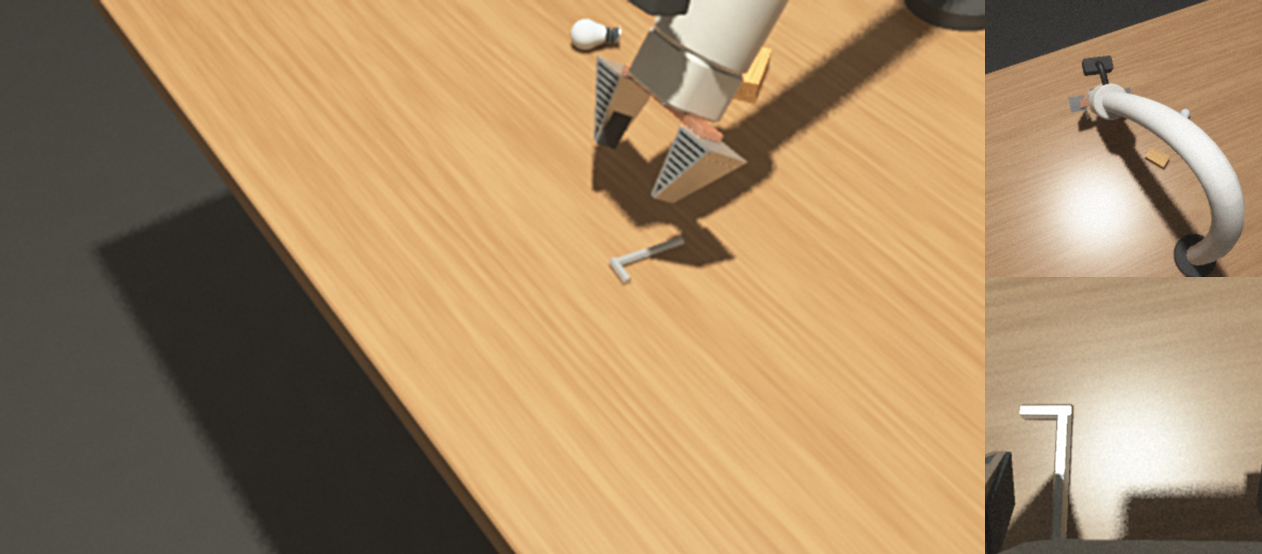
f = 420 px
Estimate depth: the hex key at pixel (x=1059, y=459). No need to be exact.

about 18 cm

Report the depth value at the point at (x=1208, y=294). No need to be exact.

about 19 cm

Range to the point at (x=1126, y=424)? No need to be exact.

about 18 cm

